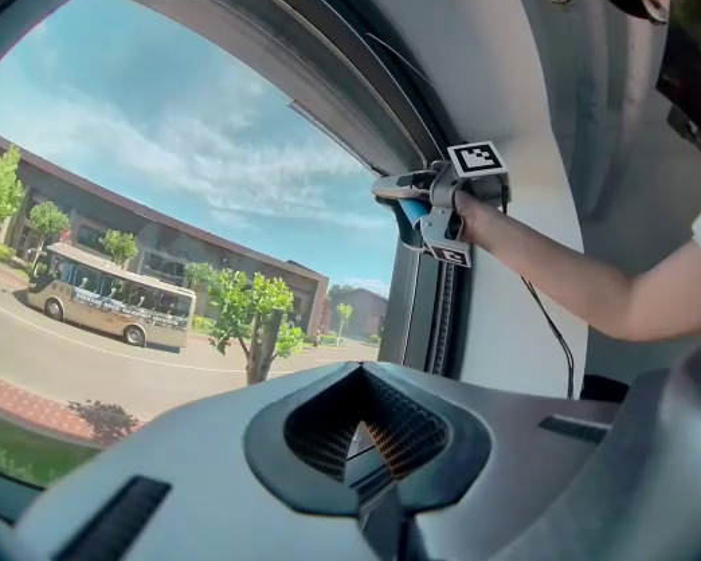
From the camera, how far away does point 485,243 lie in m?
0.23

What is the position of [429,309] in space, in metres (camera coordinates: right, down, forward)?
(0.178, 0.067, 0.440)

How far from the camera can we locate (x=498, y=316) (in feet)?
1.27

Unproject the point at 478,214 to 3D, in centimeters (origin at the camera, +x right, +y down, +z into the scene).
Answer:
(16.0, -8.2, 21.8)

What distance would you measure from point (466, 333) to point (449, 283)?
123 millimetres

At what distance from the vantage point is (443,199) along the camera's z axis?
0.23 m

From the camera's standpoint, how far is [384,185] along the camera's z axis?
0.29 metres

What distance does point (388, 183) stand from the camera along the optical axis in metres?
0.29

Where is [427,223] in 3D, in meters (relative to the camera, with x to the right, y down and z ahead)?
(0.100, -0.073, 0.244)

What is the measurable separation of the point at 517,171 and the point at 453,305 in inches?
16.26

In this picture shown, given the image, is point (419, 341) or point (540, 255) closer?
point (540, 255)

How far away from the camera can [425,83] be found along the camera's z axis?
352 mm

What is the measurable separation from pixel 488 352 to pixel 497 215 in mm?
319

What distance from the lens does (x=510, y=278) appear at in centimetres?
38.7

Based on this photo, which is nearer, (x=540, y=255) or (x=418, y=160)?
(x=540, y=255)

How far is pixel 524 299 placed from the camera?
359mm

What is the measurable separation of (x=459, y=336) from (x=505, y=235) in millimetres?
288

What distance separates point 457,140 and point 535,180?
234 mm

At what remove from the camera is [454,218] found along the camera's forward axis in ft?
0.76

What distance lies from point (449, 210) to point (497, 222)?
6.4cm
